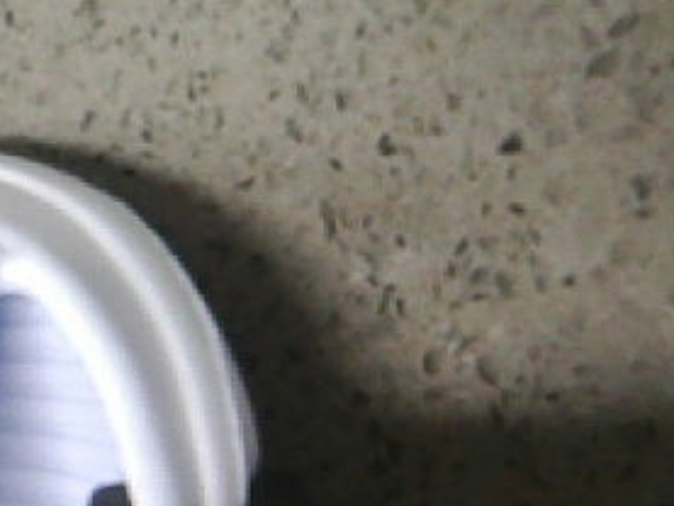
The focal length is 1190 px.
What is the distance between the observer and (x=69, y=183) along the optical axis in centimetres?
14.3

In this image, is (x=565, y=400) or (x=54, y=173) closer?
(x=565, y=400)

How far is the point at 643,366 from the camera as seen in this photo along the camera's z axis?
12.3 centimetres

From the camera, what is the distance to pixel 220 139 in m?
0.146

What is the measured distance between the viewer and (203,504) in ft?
0.343

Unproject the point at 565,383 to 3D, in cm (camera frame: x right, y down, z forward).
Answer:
(2.3, 1.3, 12.6)

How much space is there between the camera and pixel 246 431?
0.115 m

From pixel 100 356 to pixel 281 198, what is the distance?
3.6 cm

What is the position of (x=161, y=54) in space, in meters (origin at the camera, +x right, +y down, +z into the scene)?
(-0.022, -0.025, 0.151)

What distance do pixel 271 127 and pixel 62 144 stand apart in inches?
1.27

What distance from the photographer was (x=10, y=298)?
5.33 inches

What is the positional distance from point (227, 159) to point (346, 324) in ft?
0.085

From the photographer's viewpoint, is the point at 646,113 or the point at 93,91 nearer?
the point at 646,113

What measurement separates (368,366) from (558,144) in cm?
3.2

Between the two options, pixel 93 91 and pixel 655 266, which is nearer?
pixel 655 266

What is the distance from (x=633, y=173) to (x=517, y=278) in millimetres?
16

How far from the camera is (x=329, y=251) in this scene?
0.455 ft

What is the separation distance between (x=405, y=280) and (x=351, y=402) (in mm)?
15

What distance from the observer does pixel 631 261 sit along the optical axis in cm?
12.4

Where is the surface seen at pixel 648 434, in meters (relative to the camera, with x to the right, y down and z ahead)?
(0.030, 0.018, 0.122)

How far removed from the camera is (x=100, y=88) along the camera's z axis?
155 millimetres
